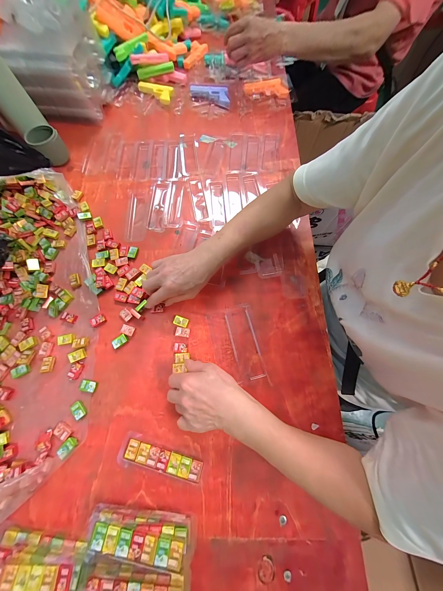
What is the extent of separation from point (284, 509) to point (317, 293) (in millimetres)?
347

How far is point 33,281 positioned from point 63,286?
0.05 metres

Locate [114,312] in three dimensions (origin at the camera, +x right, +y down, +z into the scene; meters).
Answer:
(-0.208, 0.032, 0.382)

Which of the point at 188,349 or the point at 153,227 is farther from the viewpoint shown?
the point at 153,227

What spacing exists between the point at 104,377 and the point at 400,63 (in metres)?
1.31

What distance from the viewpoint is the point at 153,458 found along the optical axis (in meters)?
0.30

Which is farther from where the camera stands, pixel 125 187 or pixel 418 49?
pixel 418 49

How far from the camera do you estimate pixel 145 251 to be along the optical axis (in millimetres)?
422

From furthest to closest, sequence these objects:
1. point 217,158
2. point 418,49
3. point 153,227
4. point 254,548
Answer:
point 418,49, point 217,158, point 153,227, point 254,548

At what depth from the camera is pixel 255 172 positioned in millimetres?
481

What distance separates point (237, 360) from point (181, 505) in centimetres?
21.9

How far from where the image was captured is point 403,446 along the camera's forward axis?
0.21 m

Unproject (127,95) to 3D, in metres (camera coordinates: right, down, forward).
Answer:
(-0.271, -0.579, 0.570)

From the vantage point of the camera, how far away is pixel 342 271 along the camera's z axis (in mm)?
351

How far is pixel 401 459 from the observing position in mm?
208

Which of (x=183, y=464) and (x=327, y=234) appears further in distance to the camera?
(x=327, y=234)

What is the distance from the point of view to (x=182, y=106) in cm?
55.3

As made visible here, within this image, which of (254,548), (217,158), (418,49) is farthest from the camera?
(418,49)

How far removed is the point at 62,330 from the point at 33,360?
0.07 metres

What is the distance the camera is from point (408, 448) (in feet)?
0.68

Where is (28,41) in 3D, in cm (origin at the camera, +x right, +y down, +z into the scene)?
(-42.6, -56.0, 43.5)

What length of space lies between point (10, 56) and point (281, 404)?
93.3cm

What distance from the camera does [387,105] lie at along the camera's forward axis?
218 mm
